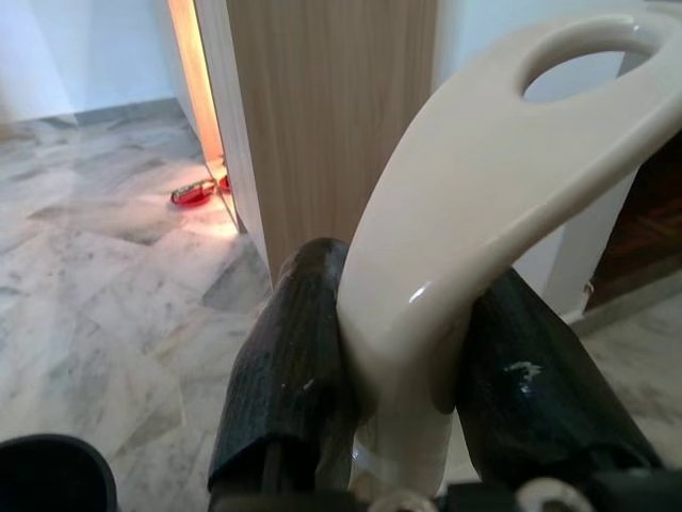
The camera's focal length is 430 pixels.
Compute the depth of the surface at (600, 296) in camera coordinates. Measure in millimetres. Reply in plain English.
In camera coordinates, the surface at (600, 296) has a depth of 936 mm.

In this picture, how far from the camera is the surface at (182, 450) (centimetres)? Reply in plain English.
The depth of the surface at (182, 450) is 82.9 cm.

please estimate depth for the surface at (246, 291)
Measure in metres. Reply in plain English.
The surface at (246, 291) is at a depth of 1.173 m.

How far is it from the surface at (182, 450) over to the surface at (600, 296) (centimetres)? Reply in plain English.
Straight-line distance, the surface at (182, 450) to the surface at (600, 296): 93.4 cm.

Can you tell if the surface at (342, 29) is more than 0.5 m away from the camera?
yes

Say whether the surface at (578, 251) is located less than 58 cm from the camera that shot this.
no

